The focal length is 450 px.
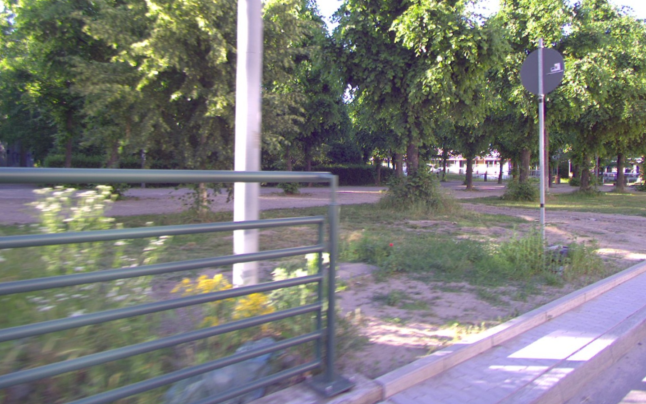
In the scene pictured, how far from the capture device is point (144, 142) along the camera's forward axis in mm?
8496

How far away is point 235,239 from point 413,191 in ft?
24.6

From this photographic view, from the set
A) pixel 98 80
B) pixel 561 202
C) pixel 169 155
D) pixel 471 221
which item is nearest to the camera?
pixel 98 80

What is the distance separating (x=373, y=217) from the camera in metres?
11.4

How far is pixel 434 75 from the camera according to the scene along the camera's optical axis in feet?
37.9

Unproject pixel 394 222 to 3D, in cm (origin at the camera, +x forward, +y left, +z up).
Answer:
(1064, -168, -45)

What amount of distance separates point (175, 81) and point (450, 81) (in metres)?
7.08

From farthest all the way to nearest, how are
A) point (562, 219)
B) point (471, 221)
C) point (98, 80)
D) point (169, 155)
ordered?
point (562, 219) > point (471, 221) > point (169, 155) > point (98, 80)

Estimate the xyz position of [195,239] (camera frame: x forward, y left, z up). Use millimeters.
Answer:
(7539, 2125, -597)

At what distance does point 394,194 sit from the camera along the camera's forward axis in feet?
45.6

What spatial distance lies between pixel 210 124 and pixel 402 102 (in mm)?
7270

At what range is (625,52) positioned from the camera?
21.5m

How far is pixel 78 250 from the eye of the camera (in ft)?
20.0

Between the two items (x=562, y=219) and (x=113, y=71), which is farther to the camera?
(x=562, y=219)

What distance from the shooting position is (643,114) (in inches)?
815

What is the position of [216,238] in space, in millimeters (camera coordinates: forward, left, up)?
(7487, 1763, -571)

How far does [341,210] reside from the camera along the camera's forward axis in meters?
12.7

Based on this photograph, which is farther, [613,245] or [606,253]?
[613,245]

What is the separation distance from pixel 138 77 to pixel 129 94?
0.87 m

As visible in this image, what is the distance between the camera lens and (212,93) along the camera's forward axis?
847 cm

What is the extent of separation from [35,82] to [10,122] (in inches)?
435

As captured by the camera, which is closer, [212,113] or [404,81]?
[212,113]

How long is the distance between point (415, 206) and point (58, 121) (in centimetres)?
1698
